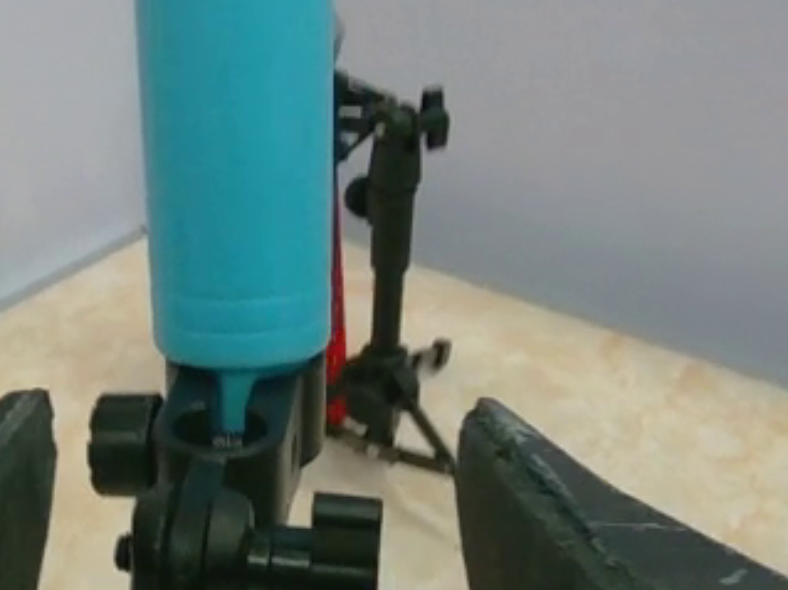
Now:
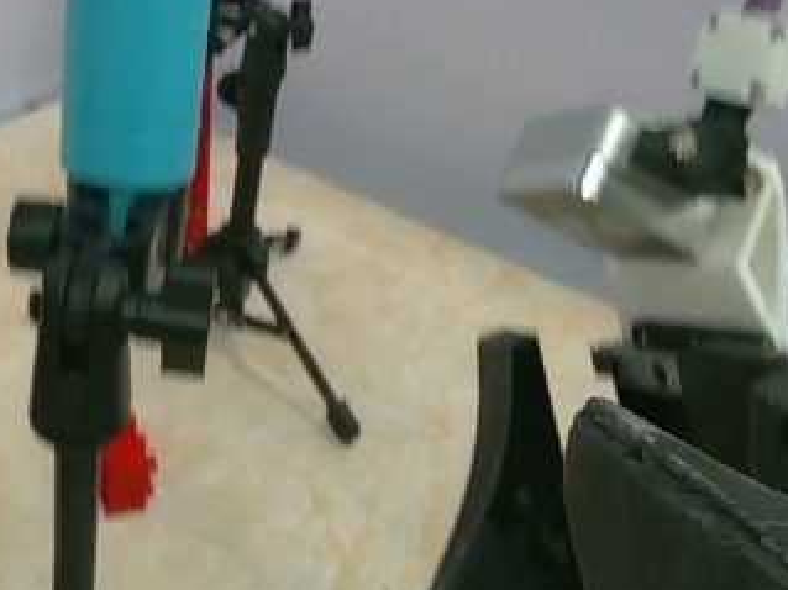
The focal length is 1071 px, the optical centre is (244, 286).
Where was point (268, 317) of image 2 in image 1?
[423, 449]
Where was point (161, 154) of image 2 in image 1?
[284, 323]
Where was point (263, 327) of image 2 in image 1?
[419, 461]
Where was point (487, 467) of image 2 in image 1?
moved
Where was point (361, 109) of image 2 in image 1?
[502, 200]
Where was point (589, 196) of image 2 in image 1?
moved
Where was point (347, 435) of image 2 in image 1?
hidden
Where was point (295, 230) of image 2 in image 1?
[443, 343]
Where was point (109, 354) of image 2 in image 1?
out of view
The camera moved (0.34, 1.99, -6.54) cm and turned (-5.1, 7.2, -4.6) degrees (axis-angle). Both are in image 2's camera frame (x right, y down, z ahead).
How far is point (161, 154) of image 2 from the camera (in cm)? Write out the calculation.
In image 1: (284, 323)
Lens distortion: small
Corrected for the turn = (284, 323) rotated by (5.1, -7.2, 4.6) degrees = (150, 225)
Parallax in y = 225 - 154 = 71 px
Pixels from centre = 225 - 286 = -61 px
Depth = (focal length × move down - pixels from centre × move ahead) / parallax = (1071 × 1.99 - (-61) × (-6.54)) / 71 = (2131.29 - 398.94) / 71 = 1732.35 / 71 = 24.4 cm
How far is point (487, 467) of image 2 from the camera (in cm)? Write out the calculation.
In image 1: it moved, so can't triangulate
Depth by eye ≈ 30.9 cm
